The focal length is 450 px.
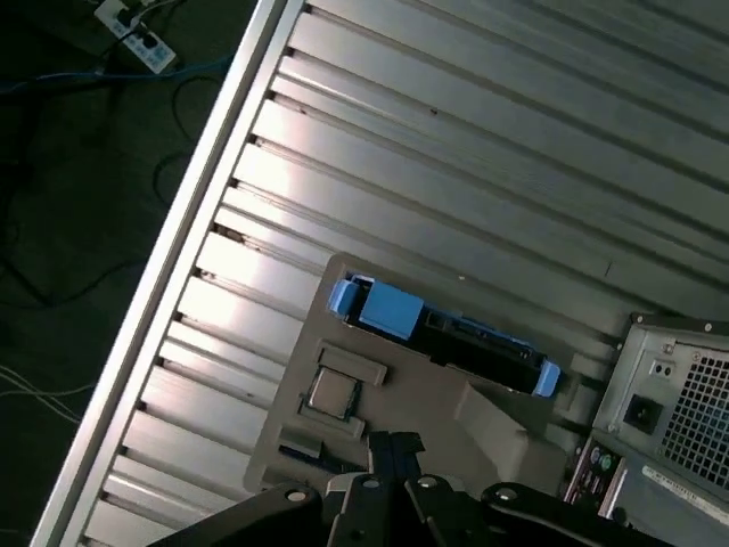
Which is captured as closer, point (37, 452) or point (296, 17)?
point (296, 17)

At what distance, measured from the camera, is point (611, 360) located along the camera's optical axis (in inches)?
14.97

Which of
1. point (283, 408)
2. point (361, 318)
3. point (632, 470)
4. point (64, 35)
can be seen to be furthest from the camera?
point (64, 35)

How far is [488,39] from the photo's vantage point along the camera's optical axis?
0.38 metres

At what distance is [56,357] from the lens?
1.20 m

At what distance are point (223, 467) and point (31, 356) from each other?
112.7 centimetres

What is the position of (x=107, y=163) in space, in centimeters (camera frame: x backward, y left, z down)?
(-119.2, 67.7, -30.6)

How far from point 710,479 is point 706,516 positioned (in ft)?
0.10

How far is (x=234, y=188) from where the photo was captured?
1.244 feet

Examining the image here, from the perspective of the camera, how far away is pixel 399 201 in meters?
0.38

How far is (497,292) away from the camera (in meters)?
0.38

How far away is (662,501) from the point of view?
0.28 metres

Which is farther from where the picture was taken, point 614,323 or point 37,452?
point 37,452

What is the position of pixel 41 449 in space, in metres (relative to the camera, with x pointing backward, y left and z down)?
(-1.204, 0.863, 0.461)

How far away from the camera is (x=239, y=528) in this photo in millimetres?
90

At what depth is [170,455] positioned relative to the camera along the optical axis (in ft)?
1.22

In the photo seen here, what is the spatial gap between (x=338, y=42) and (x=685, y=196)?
323 mm

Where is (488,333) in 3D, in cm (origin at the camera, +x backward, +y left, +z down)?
(-22.4, -6.3, 2.7)

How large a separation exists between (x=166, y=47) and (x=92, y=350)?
2.727 ft

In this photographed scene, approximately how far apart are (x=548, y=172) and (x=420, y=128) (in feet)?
0.38

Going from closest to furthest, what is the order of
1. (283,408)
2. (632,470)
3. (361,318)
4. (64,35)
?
(361,318) → (632,470) → (283,408) → (64,35)

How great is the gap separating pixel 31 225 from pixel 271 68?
1140 mm

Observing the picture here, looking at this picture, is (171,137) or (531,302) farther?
(171,137)
